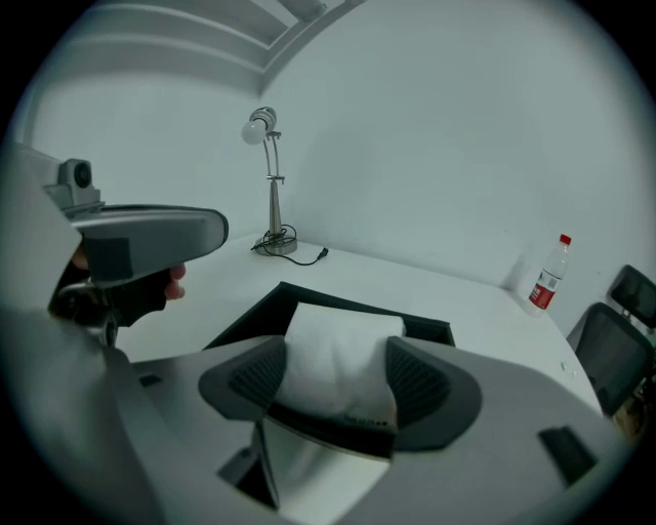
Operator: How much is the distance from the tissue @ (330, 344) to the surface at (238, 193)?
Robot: It's about 76.5 cm.
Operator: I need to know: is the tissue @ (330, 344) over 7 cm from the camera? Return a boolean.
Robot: true
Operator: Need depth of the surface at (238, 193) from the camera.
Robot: 61.6 cm, roughly.
